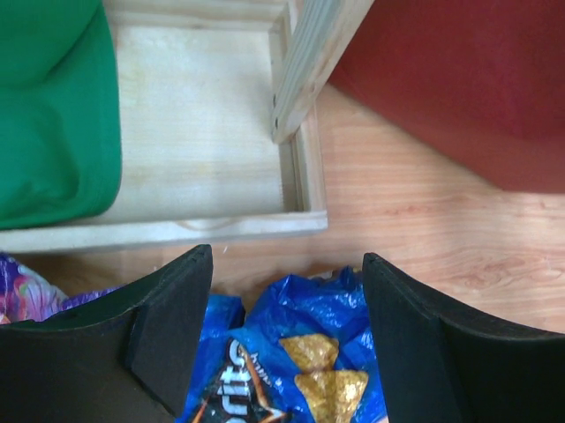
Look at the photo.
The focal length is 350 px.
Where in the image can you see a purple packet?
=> (26, 292)
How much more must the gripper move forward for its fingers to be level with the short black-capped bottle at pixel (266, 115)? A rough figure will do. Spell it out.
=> not found
